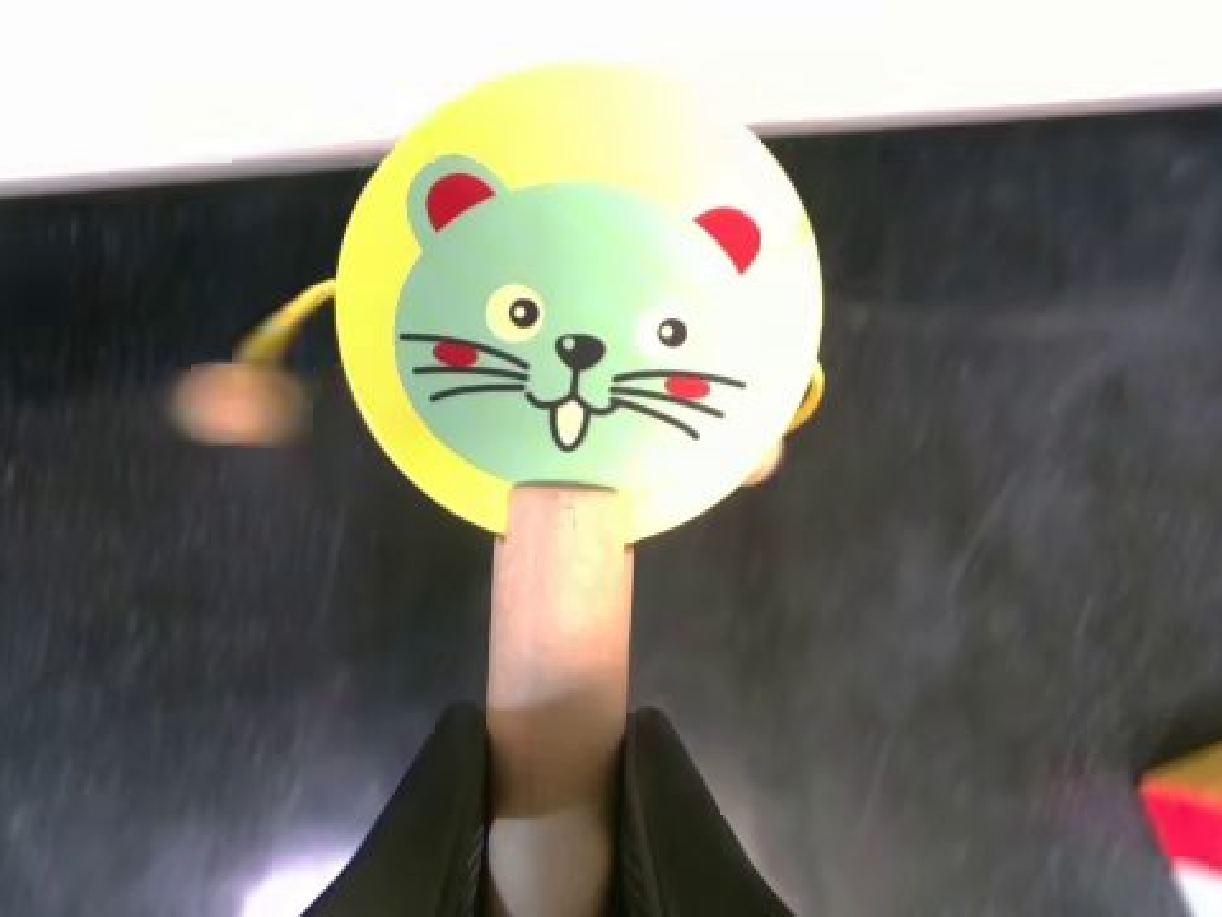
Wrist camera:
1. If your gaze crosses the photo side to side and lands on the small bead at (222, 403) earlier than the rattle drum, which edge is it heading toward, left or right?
right
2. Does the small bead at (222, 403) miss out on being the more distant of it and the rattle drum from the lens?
no
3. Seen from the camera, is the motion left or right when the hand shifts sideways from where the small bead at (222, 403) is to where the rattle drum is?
right
